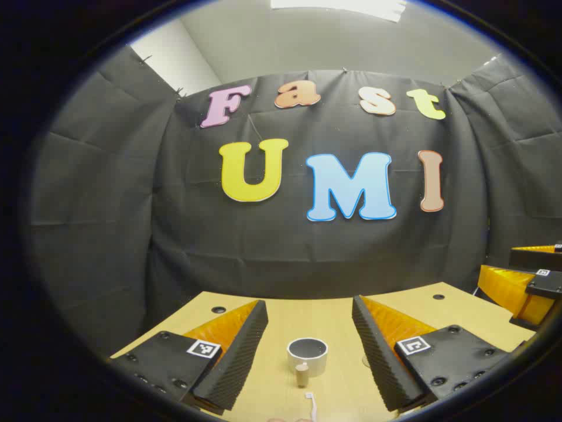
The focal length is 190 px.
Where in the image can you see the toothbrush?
[314, 414]

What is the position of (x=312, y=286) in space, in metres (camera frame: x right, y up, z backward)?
(0.119, -0.344, -0.684)

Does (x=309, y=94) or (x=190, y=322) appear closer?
(x=190, y=322)

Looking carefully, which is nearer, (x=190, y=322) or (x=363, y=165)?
(x=190, y=322)

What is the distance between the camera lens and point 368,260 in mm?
650

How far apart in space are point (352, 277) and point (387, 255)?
0.18 metres

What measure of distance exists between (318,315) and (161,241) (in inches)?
32.21

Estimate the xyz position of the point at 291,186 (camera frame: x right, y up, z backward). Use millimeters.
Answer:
(39, 110, -722)

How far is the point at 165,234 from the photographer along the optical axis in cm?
81.1

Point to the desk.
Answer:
(302, 319)

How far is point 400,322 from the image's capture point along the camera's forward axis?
7.6 centimetres

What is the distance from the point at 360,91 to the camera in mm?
656

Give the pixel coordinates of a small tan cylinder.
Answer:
(302,375)

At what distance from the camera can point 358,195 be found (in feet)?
2.14

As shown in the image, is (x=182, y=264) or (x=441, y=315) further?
(x=182, y=264)

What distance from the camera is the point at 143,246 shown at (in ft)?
2.57

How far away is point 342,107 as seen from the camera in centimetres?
68.4

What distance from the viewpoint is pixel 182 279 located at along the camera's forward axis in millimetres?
791

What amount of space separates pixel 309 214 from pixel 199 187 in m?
0.51

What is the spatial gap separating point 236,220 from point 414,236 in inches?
29.26
